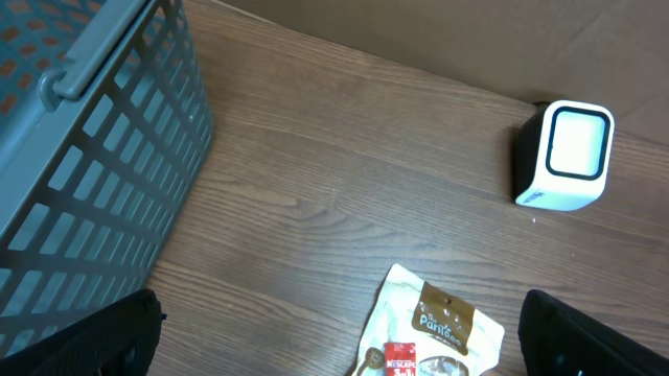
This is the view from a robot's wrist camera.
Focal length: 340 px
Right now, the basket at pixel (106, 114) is 20 cm from the gripper tips.
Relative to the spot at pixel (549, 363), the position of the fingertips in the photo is higher.
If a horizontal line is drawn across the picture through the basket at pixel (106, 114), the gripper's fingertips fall below it.
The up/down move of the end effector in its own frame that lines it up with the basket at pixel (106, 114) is 2 cm up.
